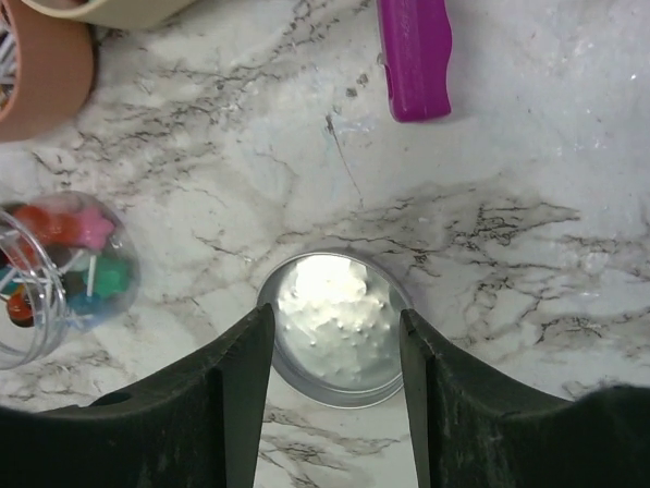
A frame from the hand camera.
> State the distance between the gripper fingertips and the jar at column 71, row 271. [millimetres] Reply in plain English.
Right now, the jar at column 71, row 271 is 159 mm from the gripper tips.
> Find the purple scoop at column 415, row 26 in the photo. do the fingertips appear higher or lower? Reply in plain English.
In the photo, the fingertips appear lower than the purple scoop at column 415, row 26.
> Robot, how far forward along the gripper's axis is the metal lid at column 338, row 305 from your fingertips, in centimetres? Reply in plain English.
To be level with the metal lid at column 338, row 305, the gripper must still advance 4.3 cm.
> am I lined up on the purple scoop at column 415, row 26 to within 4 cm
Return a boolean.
false
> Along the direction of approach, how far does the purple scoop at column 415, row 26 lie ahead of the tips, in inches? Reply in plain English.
Along where the gripper points, the separation between its tips and the purple scoop at column 415, row 26 is 2.9 in.
